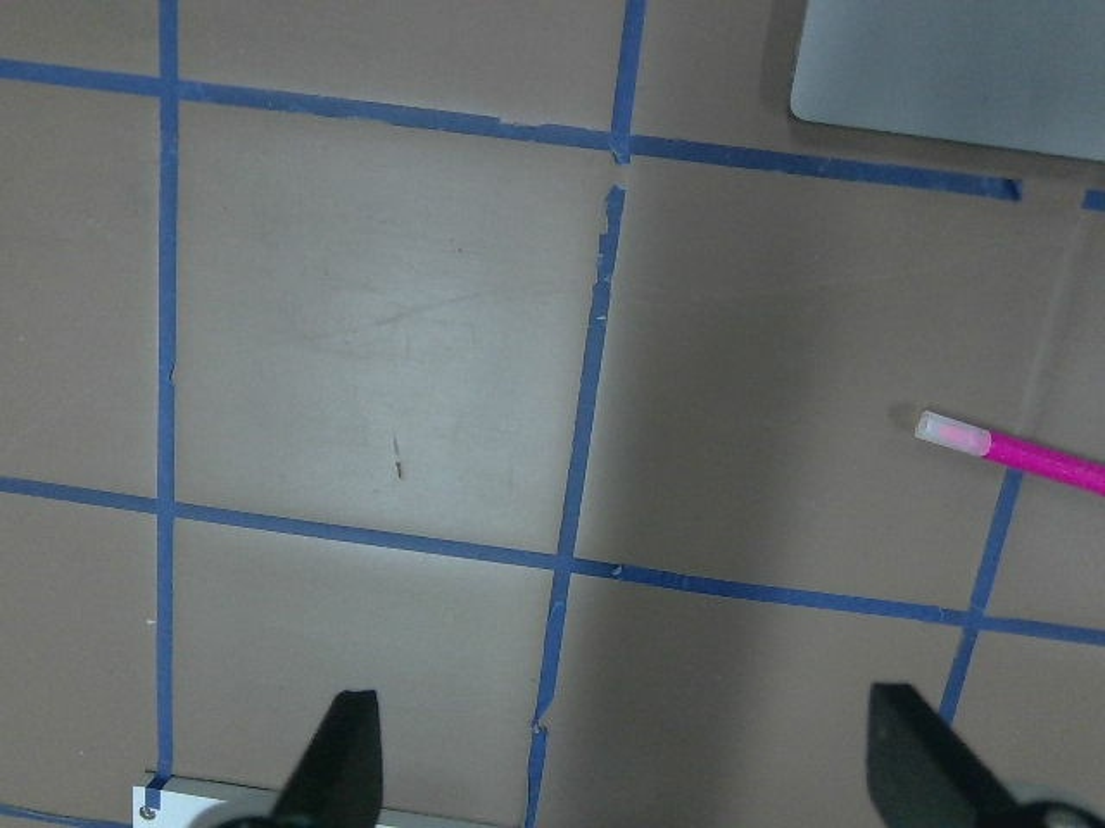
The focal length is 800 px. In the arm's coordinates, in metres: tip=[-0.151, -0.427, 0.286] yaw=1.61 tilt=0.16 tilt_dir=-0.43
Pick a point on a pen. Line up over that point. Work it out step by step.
Pen: at (1010, 451)
Going straight down, the gripper lands at: (616, 391)
Gap right in the picture: about 0.211 m
Gap up in the picture: about -0.029 m
Picture right, in the arm's axes = (cos(yaw), sin(yaw)) = (cos(1.61), sin(1.61)) = (-0.039, 0.999)
Picture up, in the arm's axes = (-sin(yaw), cos(yaw)) = (-0.999, -0.039)
Move = gap right * picture right + gap up * picture up = 0.211 * (-0.039, 0.999) + (-0.029) * (-0.999, -0.039) = (0.021, 0.212) m
Goal = tip + move = (-0.151, -0.427) + (0.021, 0.212) = (-0.130, -0.215) m
Length of the move = sqrt(0.021^2 + 0.212^2) = 0.213 m
Lined up already (within 0.02 m)? 0.213 >= 0.02, so no
